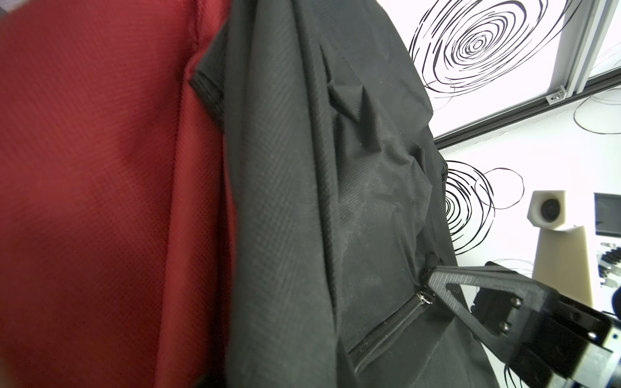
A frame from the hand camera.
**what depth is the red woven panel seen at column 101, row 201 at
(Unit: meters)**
Its depth is about 0.059 m.

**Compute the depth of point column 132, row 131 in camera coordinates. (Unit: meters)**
That's 0.063 m.

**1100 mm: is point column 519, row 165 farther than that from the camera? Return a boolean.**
False

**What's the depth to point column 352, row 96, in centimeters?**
11.2 cm.

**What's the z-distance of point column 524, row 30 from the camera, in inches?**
That's 18.0 in.

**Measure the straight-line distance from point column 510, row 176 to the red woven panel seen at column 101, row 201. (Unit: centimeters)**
approx 89.2 cm

